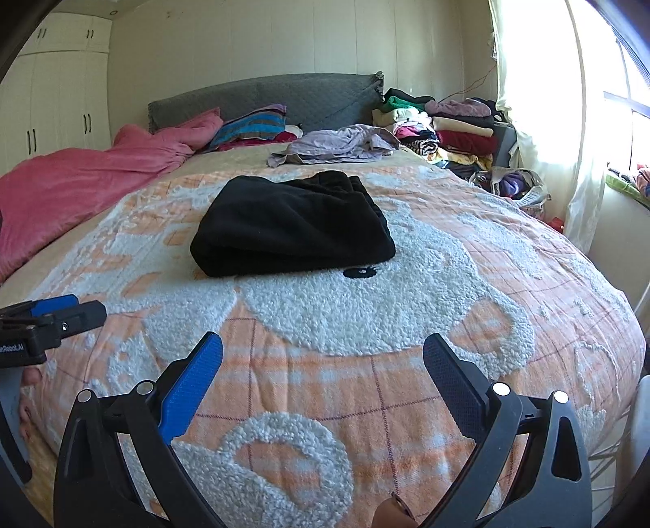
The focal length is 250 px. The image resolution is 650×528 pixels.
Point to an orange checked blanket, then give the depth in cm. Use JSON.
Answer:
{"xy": [406, 390], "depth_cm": 13.6}

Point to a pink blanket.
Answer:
(81,178)

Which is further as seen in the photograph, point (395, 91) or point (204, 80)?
point (204, 80)

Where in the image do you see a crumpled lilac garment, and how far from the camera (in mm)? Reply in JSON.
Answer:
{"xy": [341, 146], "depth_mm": 843}

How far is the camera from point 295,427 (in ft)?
0.397

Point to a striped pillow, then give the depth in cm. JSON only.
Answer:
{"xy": [248, 126], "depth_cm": 154.0}

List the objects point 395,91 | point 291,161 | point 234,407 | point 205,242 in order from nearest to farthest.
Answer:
point 234,407
point 205,242
point 291,161
point 395,91

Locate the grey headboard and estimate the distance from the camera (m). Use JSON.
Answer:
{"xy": [284, 97], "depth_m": 1.727}

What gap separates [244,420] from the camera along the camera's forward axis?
121 millimetres

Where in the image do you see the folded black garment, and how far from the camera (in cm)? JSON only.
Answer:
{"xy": [292, 223], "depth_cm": 22.7}

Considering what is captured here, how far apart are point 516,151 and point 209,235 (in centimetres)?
205.1

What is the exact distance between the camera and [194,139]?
1.391 m

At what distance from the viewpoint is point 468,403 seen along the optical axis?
63mm

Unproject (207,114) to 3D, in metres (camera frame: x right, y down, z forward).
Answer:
(-0.963, -1.272, 1.635)

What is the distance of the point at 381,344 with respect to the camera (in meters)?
0.164

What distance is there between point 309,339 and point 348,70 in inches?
98.09

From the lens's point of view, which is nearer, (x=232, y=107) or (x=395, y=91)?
(x=395, y=91)

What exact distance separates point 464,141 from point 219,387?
1.913 m

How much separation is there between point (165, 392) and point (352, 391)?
11.0 centimetres

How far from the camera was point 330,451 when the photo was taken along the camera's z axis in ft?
0.360

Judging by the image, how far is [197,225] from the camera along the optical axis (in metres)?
0.356

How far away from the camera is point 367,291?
0.680 ft

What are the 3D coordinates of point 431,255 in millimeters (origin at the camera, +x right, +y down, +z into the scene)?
(113, -12, 243)
